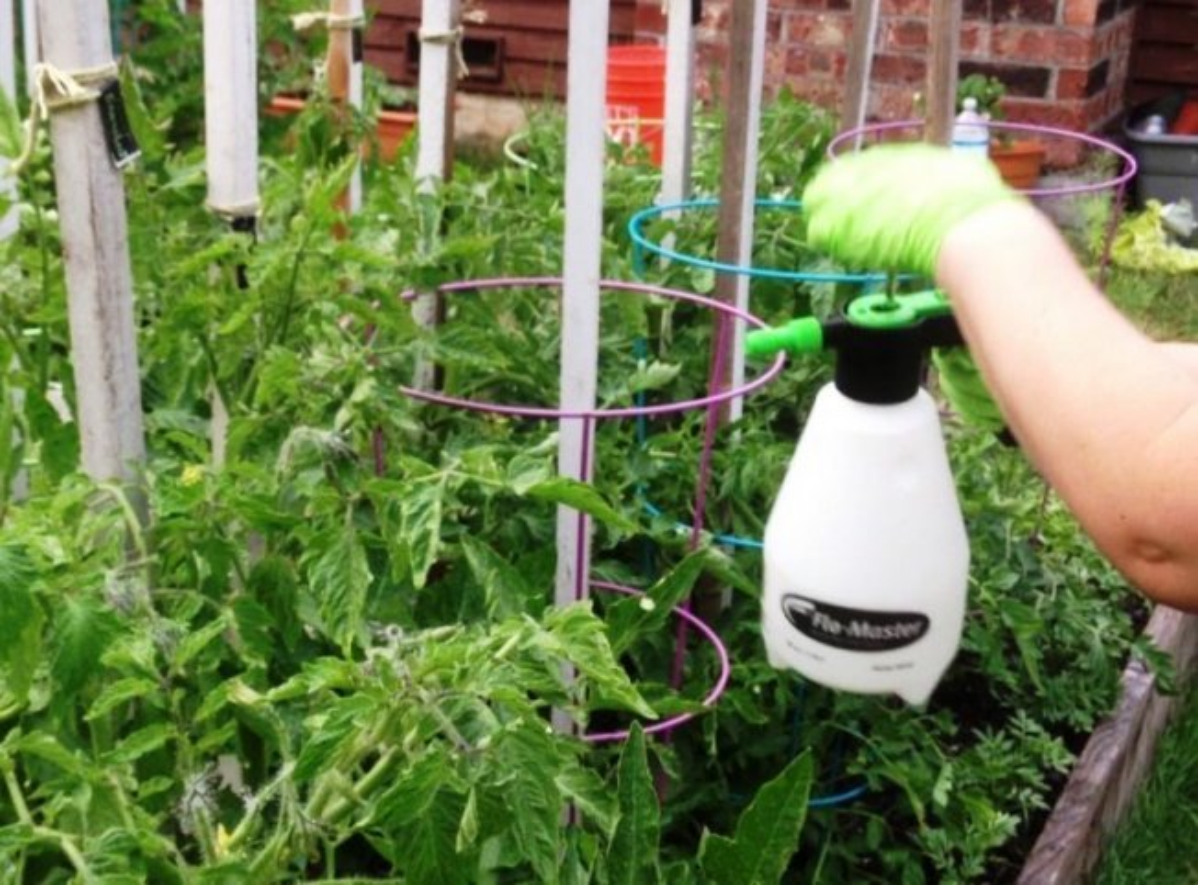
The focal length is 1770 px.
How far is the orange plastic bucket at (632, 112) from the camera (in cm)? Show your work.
Edge pixels: (658, 44), (655, 165)
Actual size ≈ 37.0 cm
Size in pixels = √((658 − 655)² + (165 − 44)²) = 121 px
Distance = focal length × actual size ÷ size in pixels = 1770 × 37.0 ÷ 121 = 541.2 cm
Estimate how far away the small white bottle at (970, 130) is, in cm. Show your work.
Edge pixels: (970, 96), (970, 152)
Actual size ≈ 13.8 cm
Size in pixels = 152 − 96 = 56 px
Distance = focal length × actual size ÷ size in pixels = 1770 × 13.8 ÷ 56 = 436.2 cm
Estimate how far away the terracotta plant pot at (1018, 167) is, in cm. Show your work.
Edge pixels: (990, 155), (1046, 155)
Actual size ≈ 17.6 cm
Size in pixels = 1046 − 990 = 56 px
Distance = focal length × actual size ÷ size in pixels = 1770 × 17.6 ÷ 56 = 556.3 cm
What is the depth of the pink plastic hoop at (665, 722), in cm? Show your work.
Edge pixels: (605, 580), (605, 743)
Actual size ≈ 18.5 cm
Size in pixels = 743 − 580 = 163 px
Distance = focal length × actual size ÷ size in pixels = 1770 × 18.5 ÷ 163 = 200.9 cm
